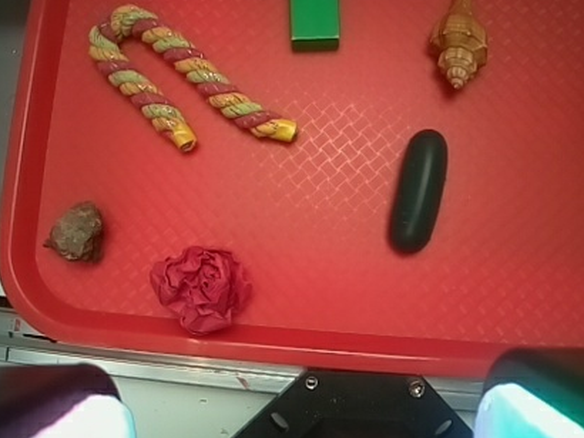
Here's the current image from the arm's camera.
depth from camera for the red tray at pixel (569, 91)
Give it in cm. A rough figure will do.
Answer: I'd say 30 cm.
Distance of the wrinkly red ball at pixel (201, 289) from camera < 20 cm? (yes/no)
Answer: No.
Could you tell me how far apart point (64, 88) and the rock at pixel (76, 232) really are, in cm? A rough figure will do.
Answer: Looks like 11 cm.
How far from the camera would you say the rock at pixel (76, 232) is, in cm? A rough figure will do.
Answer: It's roughly 27 cm from the lens.
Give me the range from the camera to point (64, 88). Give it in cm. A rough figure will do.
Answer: 31 cm, roughly.
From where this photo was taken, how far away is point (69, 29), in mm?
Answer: Roughly 311 mm from the viewpoint.
